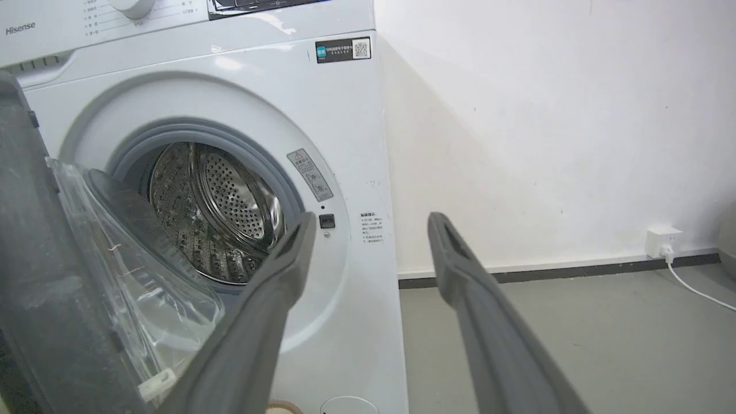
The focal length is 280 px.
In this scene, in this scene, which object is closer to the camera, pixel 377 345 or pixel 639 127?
pixel 377 345

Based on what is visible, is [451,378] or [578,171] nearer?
[451,378]

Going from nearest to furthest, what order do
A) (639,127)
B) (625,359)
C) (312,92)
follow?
(312,92), (625,359), (639,127)

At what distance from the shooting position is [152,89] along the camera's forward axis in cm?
37.0

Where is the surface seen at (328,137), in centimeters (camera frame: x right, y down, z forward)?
(-5.1, -8.7, 36.4)

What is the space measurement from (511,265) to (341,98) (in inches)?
34.41

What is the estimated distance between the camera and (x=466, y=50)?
2.476ft

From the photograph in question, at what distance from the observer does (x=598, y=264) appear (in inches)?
36.97

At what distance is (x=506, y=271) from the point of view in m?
0.961

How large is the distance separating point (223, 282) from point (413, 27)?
76.0 centimetres

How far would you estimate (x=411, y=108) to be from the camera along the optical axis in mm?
810

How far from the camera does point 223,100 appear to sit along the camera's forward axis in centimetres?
37.0

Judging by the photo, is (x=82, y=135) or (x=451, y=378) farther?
(x=451, y=378)

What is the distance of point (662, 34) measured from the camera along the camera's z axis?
715 mm

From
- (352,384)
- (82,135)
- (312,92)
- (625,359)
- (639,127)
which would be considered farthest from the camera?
(639,127)

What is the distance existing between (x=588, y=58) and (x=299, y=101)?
839mm

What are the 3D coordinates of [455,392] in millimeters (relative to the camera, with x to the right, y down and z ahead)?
(201, 430, 635)

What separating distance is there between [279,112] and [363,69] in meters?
0.123

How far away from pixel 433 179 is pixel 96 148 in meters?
0.772

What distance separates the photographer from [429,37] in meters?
0.747

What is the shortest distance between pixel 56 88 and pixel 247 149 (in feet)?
0.936

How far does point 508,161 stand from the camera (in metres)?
0.846

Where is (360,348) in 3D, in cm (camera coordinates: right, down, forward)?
(-1.3, 24.5, 47.7)
